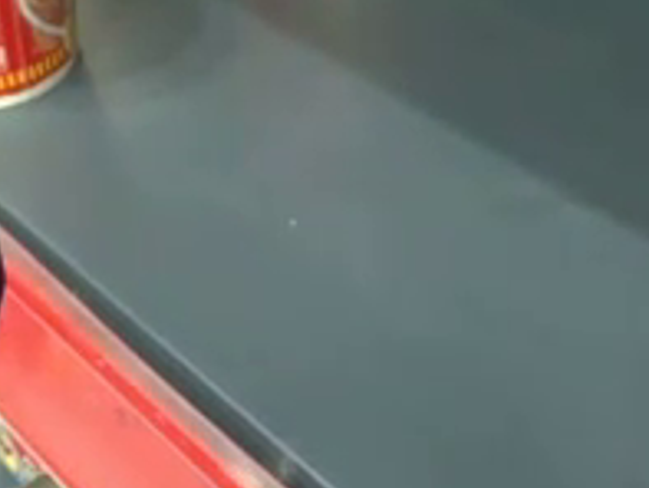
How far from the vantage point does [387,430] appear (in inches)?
10.62

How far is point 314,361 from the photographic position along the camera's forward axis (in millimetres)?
288

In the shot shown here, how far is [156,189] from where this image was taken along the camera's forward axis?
1.130 feet

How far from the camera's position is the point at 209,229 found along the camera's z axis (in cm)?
33.0

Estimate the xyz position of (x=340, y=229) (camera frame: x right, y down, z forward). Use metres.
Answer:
(0.005, -0.004, 0.329)

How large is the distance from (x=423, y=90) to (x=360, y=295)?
0.340 feet

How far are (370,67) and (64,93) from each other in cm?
10.9

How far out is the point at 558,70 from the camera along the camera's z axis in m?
0.388

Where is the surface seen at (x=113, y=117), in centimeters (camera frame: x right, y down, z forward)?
(-7.2, -4.3, 37.4)

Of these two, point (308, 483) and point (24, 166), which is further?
point (24, 166)

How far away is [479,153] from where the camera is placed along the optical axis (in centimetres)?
35.5

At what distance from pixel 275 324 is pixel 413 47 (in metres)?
0.147

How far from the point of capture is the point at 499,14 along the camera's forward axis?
0.418 meters

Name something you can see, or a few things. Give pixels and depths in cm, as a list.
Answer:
- shelf (545,328): 29.6 cm

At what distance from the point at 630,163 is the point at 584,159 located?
15 millimetres

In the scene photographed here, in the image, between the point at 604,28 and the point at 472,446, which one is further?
the point at 604,28

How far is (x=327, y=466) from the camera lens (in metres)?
0.262
